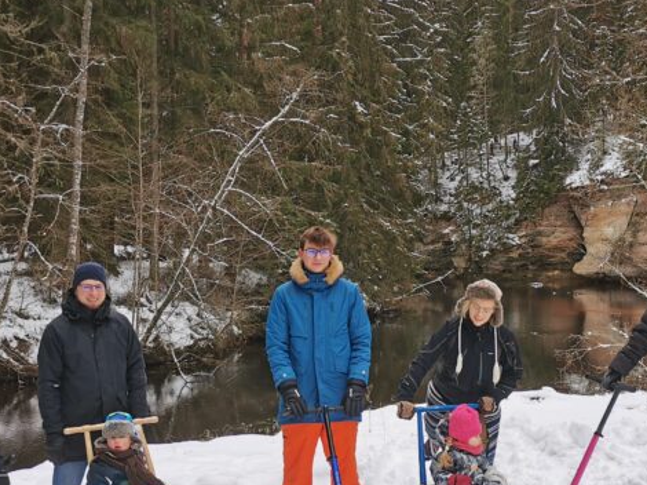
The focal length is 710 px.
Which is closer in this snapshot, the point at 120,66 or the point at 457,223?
the point at 120,66

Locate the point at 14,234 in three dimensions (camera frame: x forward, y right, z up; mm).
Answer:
(20850, -8205, 122)

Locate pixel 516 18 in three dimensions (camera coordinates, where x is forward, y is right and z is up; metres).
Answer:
(37.61, 10.45, 11.92)

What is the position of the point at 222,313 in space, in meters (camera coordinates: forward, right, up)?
(19.14, -2.56, -1.90)

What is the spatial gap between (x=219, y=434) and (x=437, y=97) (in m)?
20.5

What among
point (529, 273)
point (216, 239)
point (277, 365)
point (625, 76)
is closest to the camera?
point (277, 365)

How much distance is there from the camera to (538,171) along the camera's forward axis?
35.7m

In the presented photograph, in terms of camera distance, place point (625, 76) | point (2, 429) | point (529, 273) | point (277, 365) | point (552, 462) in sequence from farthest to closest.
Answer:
point (529, 273) > point (2, 429) > point (625, 76) > point (552, 462) > point (277, 365)

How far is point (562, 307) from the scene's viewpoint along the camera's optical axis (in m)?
27.4

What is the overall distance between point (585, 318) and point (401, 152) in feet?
32.9

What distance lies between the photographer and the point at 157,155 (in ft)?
62.4

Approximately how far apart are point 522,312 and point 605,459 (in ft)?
70.3

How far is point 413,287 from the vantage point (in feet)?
79.4

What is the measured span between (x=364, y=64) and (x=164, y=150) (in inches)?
315

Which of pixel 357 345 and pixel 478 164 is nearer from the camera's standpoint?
pixel 357 345

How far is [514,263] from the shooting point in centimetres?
3689

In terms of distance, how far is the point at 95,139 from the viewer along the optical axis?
59.6 ft

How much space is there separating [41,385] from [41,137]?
35.0 feet

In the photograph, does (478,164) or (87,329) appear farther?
(478,164)

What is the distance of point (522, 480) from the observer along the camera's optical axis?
6122mm

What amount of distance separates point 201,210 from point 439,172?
94.6 ft

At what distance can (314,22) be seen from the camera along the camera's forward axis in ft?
74.6

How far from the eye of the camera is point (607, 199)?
31.1m
